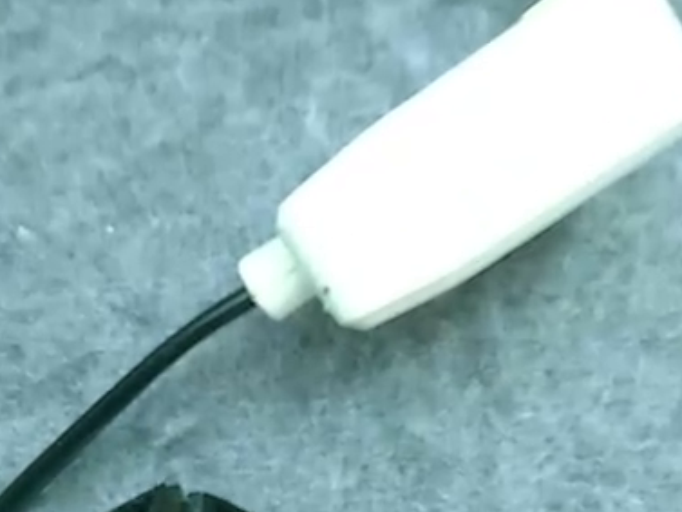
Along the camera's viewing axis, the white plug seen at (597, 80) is 0.092m out.
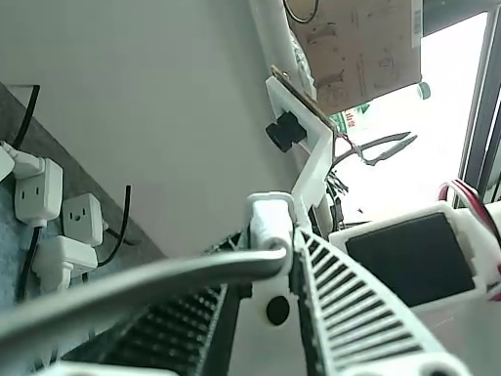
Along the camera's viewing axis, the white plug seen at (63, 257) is 0.328m out.
